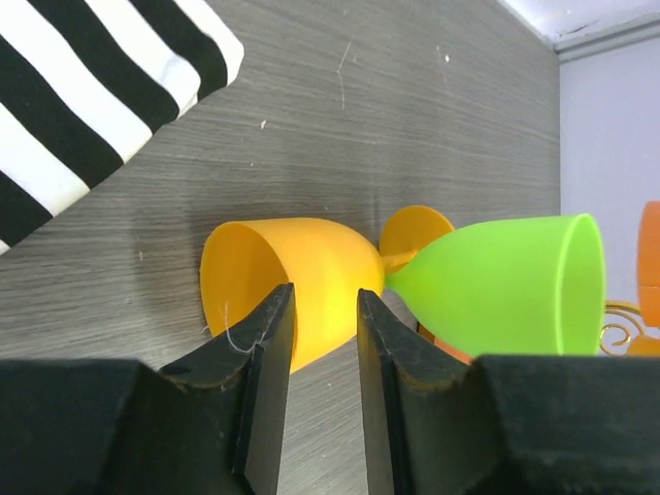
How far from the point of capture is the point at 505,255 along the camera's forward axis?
0.188m

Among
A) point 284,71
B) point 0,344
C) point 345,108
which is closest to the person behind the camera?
point 0,344

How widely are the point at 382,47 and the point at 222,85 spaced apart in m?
0.179

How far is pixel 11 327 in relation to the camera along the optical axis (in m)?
0.168

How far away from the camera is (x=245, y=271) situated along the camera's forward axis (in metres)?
0.214

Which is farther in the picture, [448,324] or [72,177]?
[448,324]

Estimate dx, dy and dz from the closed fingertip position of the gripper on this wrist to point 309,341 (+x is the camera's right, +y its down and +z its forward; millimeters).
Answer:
(-7, 24, 30)

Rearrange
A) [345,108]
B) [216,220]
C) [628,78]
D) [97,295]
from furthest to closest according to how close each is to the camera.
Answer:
[628,78] → [345,108] → [216,220] → [97,295]

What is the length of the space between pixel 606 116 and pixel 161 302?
31.16 inches

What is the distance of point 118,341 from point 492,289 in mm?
183

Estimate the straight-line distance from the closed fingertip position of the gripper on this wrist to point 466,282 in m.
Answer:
0.085

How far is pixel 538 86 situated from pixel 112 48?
2.068ft

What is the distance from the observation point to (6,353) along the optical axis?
167 millimetres

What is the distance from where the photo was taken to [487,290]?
0.189 m

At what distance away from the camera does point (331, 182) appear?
30.2 cm

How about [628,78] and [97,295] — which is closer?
[97,295]

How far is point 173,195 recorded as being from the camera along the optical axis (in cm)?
21.7

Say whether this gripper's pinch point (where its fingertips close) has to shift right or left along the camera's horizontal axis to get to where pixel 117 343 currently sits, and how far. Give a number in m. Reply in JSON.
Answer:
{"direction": "left", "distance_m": 0.103}

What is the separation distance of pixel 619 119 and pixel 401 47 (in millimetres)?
537

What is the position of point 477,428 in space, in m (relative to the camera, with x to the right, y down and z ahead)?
(0.014, 0.017, 0.038)

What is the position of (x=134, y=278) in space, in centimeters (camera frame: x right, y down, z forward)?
(-9.9, 1.5, 20.3)

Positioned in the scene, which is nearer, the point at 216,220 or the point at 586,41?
the point at 216,220

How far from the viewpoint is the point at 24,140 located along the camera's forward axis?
6.38 inches

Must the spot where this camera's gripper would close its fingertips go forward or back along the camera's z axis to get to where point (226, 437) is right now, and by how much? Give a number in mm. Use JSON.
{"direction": "back", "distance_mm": 92}

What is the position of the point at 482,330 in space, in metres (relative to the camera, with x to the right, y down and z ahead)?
(0.073, 0.039, 0.194)

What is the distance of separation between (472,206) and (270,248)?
0.346 metres

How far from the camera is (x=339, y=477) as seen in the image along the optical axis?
312mm
